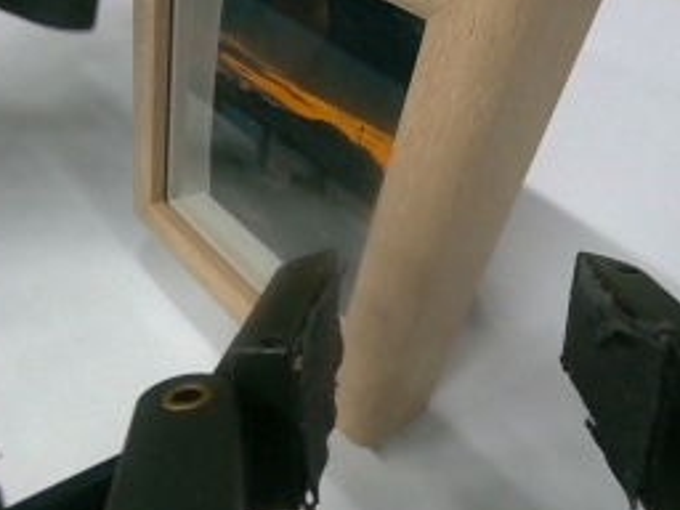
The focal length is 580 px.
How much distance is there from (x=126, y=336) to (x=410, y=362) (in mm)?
101

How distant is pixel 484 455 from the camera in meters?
0.152

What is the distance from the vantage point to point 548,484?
14.6cm

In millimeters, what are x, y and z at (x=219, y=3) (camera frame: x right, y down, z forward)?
(-32, -67, 160)

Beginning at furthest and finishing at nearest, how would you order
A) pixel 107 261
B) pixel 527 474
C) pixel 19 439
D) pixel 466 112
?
1. pixel 107 261
2. pixel 19 439
3. pixel 527 474
4. pixel 466 112

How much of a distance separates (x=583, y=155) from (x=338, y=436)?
14.6cm

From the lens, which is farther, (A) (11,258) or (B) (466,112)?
(A) (11,258)

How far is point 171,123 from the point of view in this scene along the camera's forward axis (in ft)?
0.602

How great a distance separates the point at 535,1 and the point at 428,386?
10.0 cm

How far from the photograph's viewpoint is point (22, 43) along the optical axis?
0.313 metres

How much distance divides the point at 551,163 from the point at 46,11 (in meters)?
0.171

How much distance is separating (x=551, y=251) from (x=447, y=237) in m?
0.095

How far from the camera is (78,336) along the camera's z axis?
0.634 ft

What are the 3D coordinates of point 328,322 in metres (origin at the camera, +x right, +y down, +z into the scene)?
(-0.002, 0.010, 0.088)

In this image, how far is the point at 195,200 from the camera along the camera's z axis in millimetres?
192

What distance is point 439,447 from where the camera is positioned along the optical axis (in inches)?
6.12

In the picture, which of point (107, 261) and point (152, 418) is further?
point (107, 261)

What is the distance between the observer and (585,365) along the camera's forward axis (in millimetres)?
86

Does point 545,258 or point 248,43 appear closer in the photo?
point 248,43

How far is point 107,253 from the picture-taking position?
0.215 metres

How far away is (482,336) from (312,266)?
0.097m

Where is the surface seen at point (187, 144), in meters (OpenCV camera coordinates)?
(-0.047, -0.034, 0.186)

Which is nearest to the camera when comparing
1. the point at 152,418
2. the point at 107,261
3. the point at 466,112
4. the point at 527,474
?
the point at 152,418
